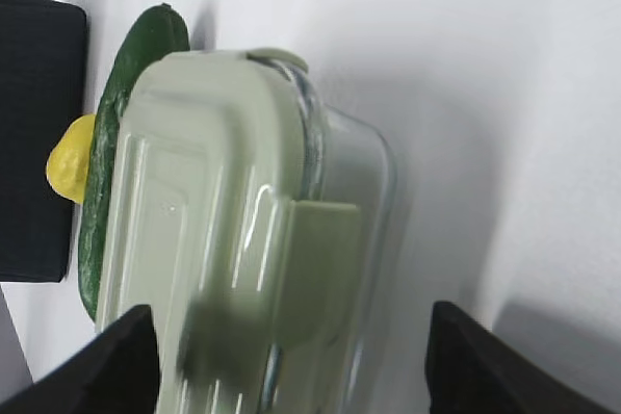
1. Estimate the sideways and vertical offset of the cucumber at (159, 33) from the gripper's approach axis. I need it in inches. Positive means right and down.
-2.4, -2.2
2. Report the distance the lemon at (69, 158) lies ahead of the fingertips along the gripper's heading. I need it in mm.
212
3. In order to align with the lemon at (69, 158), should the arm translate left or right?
left
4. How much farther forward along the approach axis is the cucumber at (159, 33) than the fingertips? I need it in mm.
169
